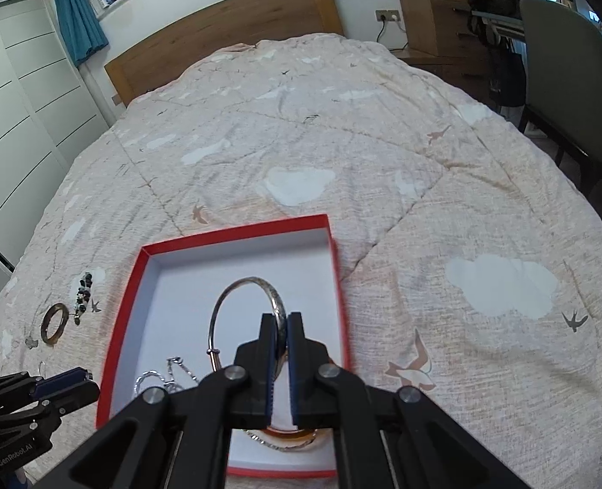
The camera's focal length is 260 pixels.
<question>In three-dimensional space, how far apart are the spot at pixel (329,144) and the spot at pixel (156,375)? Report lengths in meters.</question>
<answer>0.371 m</answer>
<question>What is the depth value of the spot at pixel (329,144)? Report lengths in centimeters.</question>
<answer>37.6 cm</answer>
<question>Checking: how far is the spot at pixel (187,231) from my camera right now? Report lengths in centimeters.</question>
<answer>31.7 cm</answer>
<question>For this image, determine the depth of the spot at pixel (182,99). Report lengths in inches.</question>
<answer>36.2 in</answer>
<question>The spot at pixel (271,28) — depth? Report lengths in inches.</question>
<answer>46.2 in</answer>
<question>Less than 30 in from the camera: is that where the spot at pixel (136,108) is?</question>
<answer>nope</answer>
